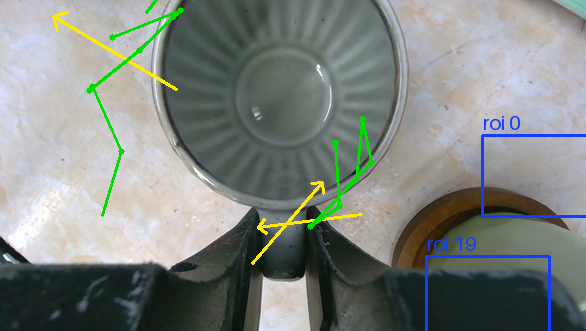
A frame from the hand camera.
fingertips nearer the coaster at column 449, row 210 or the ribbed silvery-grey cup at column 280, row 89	the ribbed silvery-grey cup
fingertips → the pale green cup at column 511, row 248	10.5 centimeters
